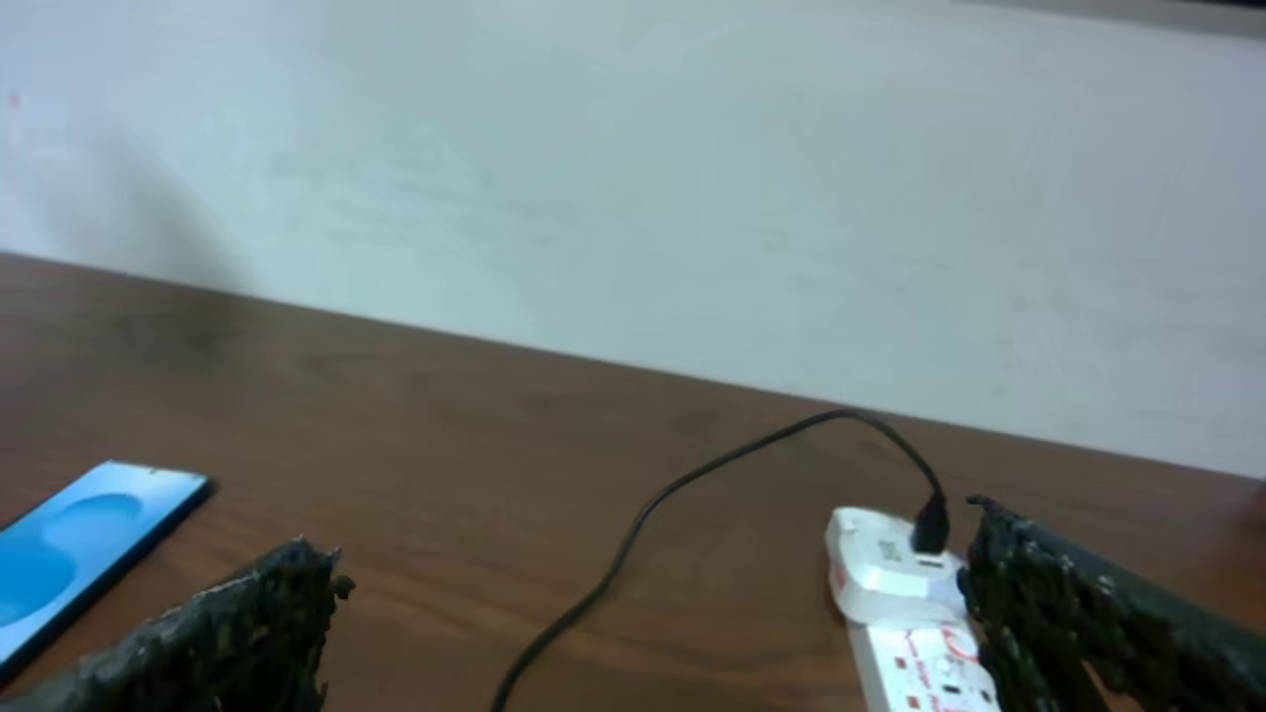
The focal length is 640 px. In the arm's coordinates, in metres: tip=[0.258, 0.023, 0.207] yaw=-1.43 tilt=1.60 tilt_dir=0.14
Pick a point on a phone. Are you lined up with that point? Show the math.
Phone: at (86, 534)
Going straight down, the gripper lands: below the picture
Error right in the picture ≈ -0.274 m
Error up in the picture ≈ 0.207 m
Picture right, in the arm's axes = (cos(yaw), sin(yaw)) = (cos(-1.43), sin(-1.43)) = (0.140, -0.990)
Picture up, in the arm's axes = (-sin(yaw), cos(yaw)) = (0.990, 0.140)
Move = error right · picture right + error up · picture up = -0.274 · (0.140, -0.990) + 0.207 · (0.990, 0.140) = (0.167, 0.300) m
Target = tip + move = (0.258, 0.023) + (0.167, 0.300) = (0.425, 0.323) m
Distance to move = √(0.167² + 0.300²) = 0.343 m
Lined up (within 0.02 m)? 0.343 ≥ 0.02, so no
